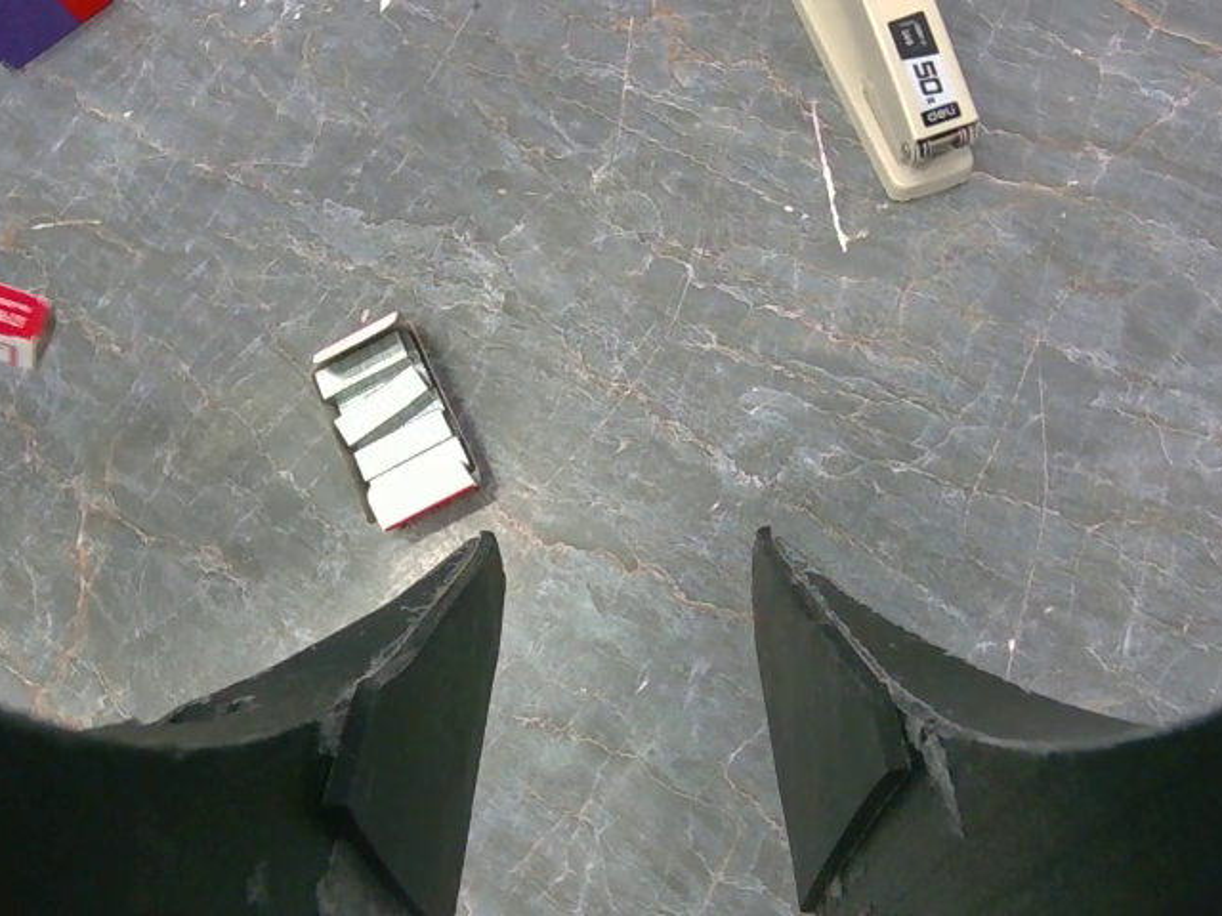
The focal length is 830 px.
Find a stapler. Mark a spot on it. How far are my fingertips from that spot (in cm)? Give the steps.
Where the fingertips would meet: at (625, 553), depth ≈ 15.0 cm
Stapler: at (883, 39), depth ≈ 28.2 cm
Ahead = object depth - fingertip depth = 28.2 - 15.0 = 13.2 cm
Right of the fingertips ≈ 8.7 cm
Down from the fingertips ≈ -16.2 cm
Distance = √(ahead² + right² + down²) = √(13.2² + 8.7² + (-16.2)²) = 22.6 cm
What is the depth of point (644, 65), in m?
0.343
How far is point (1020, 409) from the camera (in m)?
0.280
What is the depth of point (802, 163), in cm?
32.0
